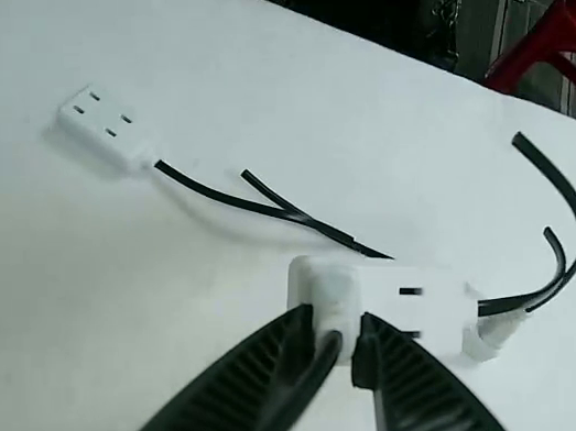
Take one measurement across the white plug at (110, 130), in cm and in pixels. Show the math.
Physical span ≈ 3.1 cm
Edges: (96, 151), (127, 107)
Span in the image = √((127 − 96)² + (151 − 107)²) = 54 px
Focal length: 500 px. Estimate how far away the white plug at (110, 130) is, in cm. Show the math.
Distance from the camera = focal length × physical span / span in the image = 500 × 3.1 / 54 = 28.7 cm
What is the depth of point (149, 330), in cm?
25.7
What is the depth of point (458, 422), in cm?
9.3
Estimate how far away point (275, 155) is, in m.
0.310
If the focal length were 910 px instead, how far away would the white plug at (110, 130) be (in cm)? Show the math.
Distance from the camera = focal length × physical span / span in the image = 910 × 3.1 / 54 = 52.2 cm
